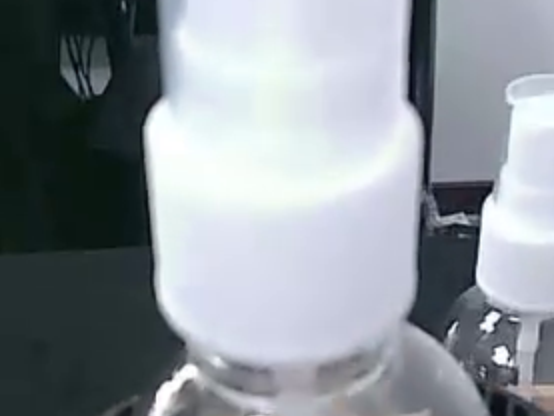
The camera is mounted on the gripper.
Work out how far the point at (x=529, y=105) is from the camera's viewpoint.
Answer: 6.3 inches
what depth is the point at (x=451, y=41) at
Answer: 66.0 inches
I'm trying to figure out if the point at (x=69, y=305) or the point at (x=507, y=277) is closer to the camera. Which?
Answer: the point at (x=507, y=277)
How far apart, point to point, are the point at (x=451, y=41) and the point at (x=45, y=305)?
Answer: 56.9 inches
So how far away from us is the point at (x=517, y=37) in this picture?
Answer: 63.2 inches
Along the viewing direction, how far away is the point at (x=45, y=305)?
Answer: 13.1 inches
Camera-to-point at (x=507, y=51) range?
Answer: 64.1 inches
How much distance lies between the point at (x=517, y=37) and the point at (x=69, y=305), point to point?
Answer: 55.6 inches
